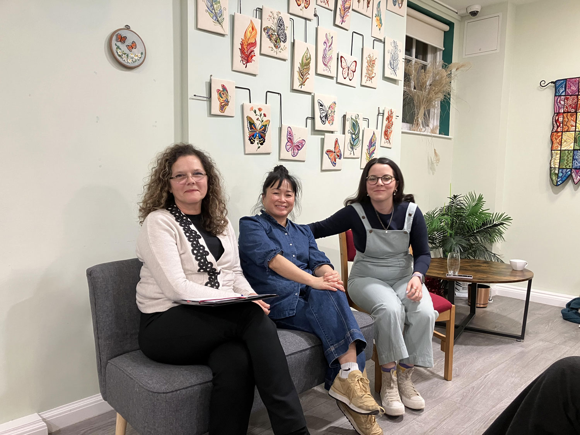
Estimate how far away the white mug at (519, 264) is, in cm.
322.5
